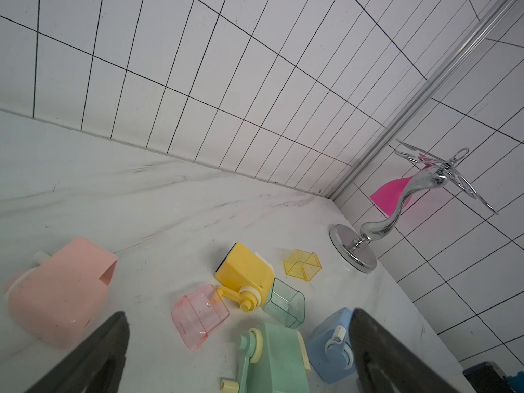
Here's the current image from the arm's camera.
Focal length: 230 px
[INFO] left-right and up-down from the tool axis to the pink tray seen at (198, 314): left by 38 millimetres / down by 167 millimetres
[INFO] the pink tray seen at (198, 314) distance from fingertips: 211 millimetres
